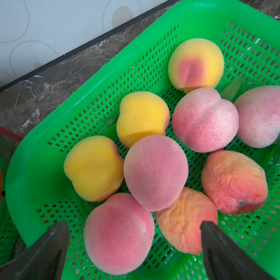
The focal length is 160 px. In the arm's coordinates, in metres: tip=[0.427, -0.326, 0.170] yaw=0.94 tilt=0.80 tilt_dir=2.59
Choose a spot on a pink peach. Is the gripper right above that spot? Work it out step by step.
Pink peach: pixel (119, 233)
Spot straight below the gripper: (139, 213)
Gap right in the picture ≈ -0.020 m
Gap up in the picture ≈ -0.016 m
Picture right, in the arm's axes = (cos(yaw), sin(yaw)) = (cos(0.94), sin(0.94)) = (0.590, 0.808)
Picture up, in the arm's axes = (-sin(yaw), cos(yaw)) = (-0.808, 0.590)
Move = gap right × picture right + gap up × picture up = -0.020 × (0.590, 0.808) + (-0.016) × (-0.808, 0.590) = (0.001, -0.026) m
New position = tip + move = (0.427, -0.326) + (0.001, -0.026) = (0.428, -0.352) m
Distance to move = √(0.001² + (-0.026)²) = 0.026 m
Lined up (within 0.02 m)? 0.026 ≥ 0.02, so no
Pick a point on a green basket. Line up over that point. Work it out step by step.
Green basket: pixel (27, 184)
Spot straight below the gripper: (139, 213)
Gap right in the picture ≈ -0.128 m
Gap up in the picture ≈ 0.029 m
Picture right, in the arm's axes = (cos(yaw), sin(yaw)) = (cos(0.94), sin(0.94)) = (0.590, 0.808)
Picture up, in the arm's axes = (-sin(yaw), cos(yaw)) = (-0.808, 0.590)
Move = gap right × picture right + gap up × picture up = -0.128 × (0.590, 0.808) + 0.029 × (-0.808, 0.590) = (-0.099, -0.086) m
New position = tip + move = (0.427, -0.326) + (-0.099, -0.086) = (0.328, -0.412) m
Distance to move = √((-0.099)² + (-0.086)²) = 0.131 m
Already lined up (within 0.02 m)? 0.131 ≥ 0.02, so no
